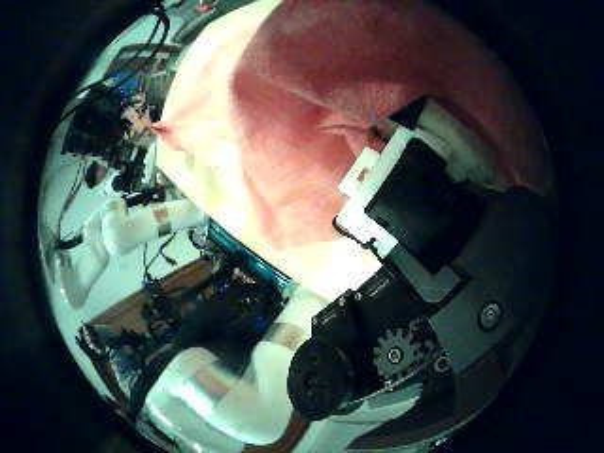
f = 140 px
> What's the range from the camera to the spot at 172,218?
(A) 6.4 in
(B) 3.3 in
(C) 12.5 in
C
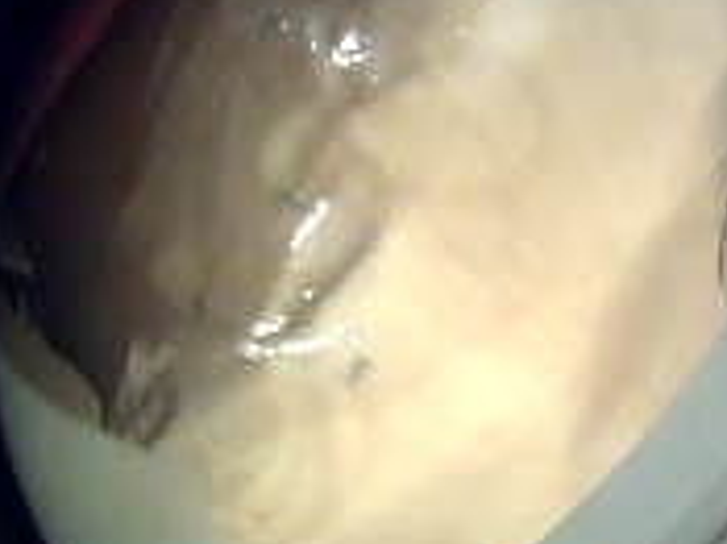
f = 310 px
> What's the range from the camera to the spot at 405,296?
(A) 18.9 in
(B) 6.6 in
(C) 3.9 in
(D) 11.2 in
C
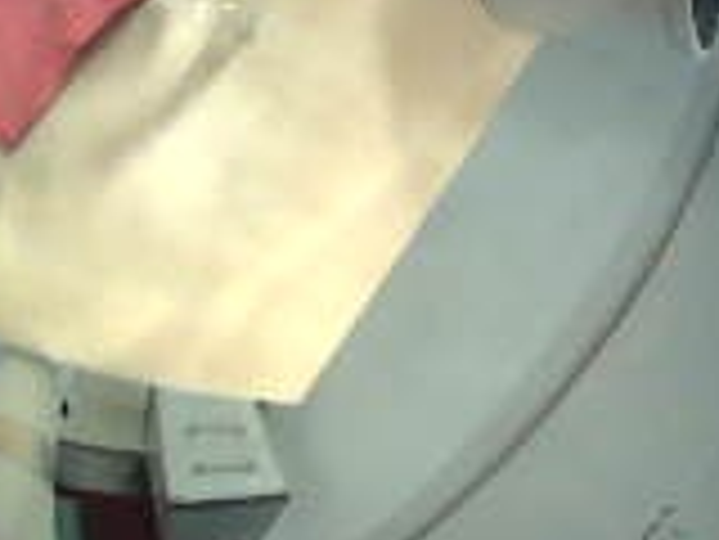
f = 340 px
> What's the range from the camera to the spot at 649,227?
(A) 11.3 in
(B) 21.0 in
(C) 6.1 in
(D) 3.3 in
B
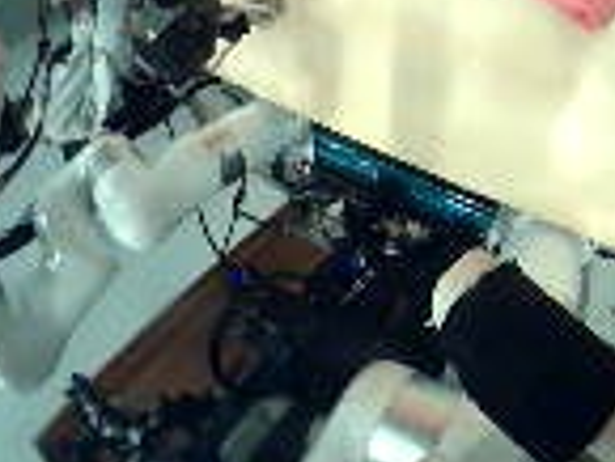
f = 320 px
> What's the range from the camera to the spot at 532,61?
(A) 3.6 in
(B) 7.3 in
B
